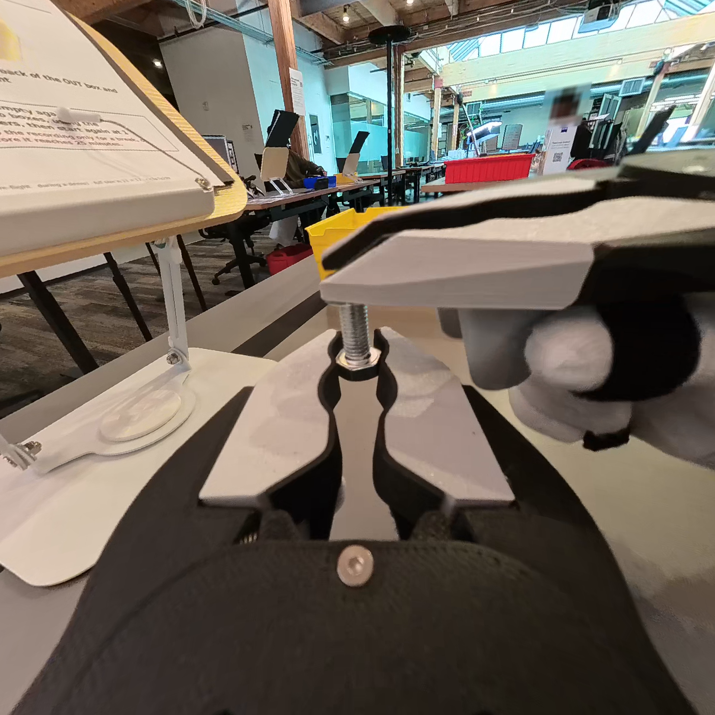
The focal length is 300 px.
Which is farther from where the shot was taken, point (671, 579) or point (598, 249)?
point (671, 579)

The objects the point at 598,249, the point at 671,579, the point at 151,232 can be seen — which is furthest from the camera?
the point at 151,232

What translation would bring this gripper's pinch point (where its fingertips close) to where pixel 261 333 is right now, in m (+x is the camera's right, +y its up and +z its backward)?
(-0.131, 0.022, -0.263)

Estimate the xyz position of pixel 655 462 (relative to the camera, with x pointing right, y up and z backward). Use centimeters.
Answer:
(19.9, -7.0, -20.0)

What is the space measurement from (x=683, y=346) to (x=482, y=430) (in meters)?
0.053

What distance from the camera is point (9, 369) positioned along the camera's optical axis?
1851 mm

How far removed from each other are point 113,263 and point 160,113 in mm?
1229

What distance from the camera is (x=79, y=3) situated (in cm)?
405.0

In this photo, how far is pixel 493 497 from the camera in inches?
2.48

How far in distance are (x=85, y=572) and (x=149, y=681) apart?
7.92 inches

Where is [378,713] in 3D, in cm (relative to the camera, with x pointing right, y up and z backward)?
(0.2, -4.3, -3.6)

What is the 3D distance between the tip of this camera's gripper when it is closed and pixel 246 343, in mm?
281

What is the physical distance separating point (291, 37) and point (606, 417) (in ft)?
16.927

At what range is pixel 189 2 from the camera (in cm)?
378.0

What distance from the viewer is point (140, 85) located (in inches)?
10.70

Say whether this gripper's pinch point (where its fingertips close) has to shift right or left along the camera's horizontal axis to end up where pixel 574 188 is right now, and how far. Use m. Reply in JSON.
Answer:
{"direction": "right", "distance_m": 0.072}

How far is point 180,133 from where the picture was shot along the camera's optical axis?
0.892ft

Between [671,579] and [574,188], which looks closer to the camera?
[574,188]

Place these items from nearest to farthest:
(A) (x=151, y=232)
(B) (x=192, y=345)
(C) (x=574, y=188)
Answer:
(C) (x=574, y=188) < (A) (x=151, y=232) < (B) (x=192, y=345)

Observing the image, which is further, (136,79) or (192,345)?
(192,345)

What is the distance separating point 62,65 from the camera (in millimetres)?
225

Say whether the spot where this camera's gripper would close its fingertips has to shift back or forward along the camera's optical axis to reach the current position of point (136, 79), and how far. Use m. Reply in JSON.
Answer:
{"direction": "forward", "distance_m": 0.131}

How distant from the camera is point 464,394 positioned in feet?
0.295

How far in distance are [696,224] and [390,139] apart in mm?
4120

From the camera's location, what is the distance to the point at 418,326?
387 millimetres

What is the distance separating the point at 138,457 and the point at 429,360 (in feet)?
0.804

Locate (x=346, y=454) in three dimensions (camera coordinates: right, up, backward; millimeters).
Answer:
(-9, -73, -225)
